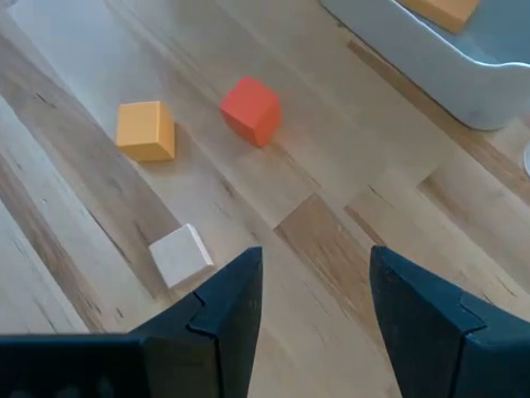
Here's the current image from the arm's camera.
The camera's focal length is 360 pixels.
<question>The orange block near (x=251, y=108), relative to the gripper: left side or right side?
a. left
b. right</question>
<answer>a</answer>
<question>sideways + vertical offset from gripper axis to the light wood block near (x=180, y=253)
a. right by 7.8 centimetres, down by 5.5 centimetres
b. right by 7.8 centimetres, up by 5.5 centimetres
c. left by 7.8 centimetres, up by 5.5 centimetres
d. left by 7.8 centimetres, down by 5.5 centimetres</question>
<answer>d</answer>
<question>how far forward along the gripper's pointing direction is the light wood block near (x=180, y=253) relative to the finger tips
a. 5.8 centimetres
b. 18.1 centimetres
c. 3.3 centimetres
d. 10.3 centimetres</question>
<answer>d</answer>
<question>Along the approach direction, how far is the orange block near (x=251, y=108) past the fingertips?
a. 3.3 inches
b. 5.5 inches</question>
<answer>b</answer>
